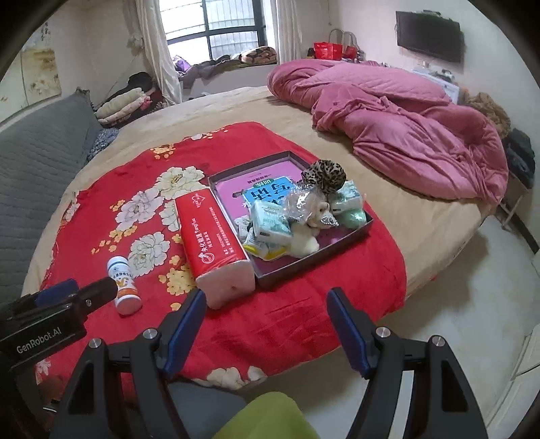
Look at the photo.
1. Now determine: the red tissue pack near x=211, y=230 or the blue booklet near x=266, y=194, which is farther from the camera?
The blue booklet
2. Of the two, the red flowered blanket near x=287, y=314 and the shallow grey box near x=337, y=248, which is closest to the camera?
The red flowered blanket
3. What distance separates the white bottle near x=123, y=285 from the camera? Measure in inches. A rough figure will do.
11 in
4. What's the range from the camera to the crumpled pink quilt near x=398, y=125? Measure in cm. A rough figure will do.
41 cm
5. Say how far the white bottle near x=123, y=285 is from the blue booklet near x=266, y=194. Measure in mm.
339 mm
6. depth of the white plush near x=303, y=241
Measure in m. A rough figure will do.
0.30 m
